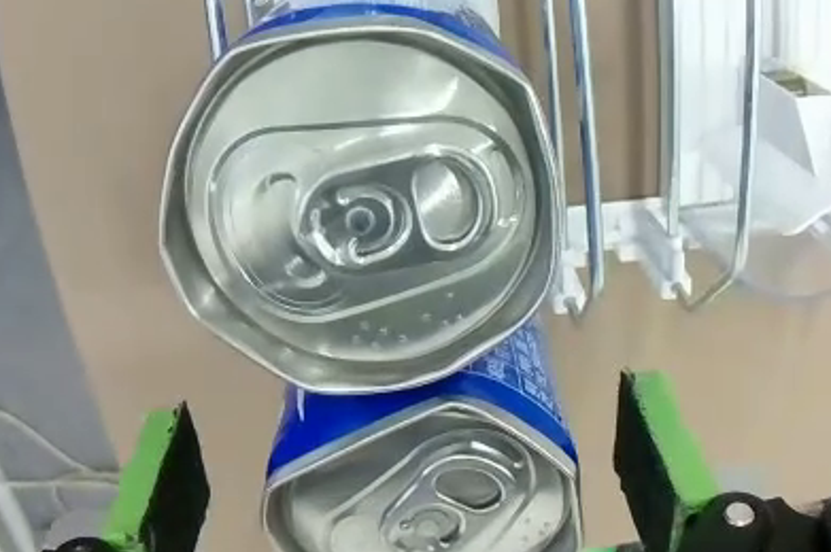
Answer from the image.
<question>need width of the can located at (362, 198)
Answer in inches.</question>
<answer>2.0 inches</answer>
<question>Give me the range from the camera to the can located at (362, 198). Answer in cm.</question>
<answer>9.6 centimeters</answer>
